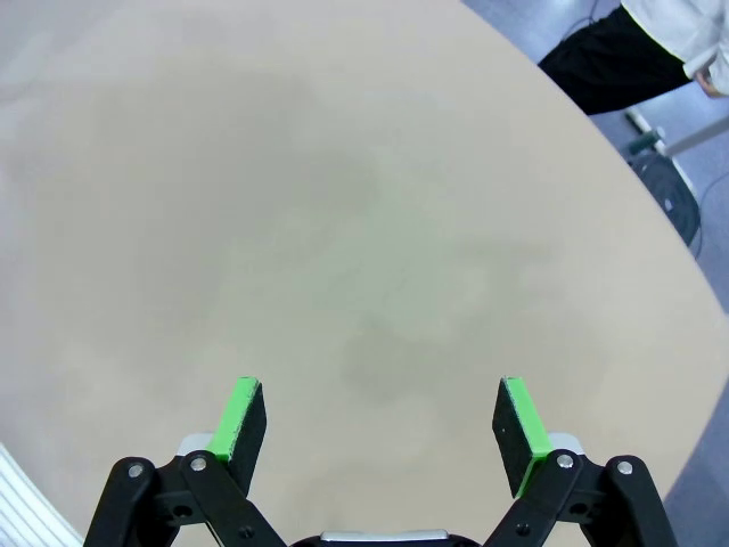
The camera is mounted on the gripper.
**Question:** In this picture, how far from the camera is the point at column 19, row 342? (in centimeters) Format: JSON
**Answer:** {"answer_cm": 25.0}

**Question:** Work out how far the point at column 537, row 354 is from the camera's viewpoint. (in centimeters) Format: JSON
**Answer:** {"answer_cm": 31.1}

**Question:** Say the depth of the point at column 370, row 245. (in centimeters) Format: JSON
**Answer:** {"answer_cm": 30.0}

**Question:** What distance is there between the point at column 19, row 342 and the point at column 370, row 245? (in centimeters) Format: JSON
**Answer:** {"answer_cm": 30.3}

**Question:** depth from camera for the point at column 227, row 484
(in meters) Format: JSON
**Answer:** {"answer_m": 0.083}

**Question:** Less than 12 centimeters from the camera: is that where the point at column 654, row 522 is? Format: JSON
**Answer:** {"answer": true}

